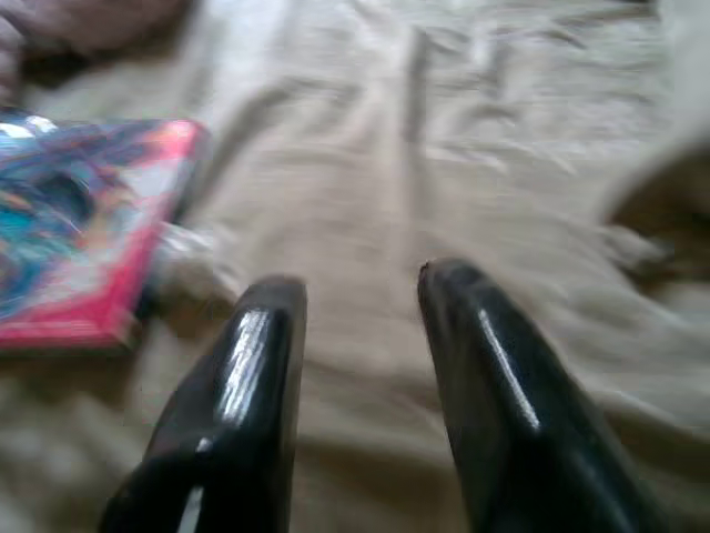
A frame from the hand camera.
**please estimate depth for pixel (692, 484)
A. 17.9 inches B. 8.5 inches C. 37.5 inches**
B.

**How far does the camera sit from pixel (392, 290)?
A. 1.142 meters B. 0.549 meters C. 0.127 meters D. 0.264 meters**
D.

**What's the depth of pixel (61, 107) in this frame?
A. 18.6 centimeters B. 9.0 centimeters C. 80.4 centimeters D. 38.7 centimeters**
D.

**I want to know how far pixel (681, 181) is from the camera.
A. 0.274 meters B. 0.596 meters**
A.

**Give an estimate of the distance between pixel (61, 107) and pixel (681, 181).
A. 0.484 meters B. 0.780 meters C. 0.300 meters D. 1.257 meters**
A.

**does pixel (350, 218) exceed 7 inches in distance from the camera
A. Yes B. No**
A.

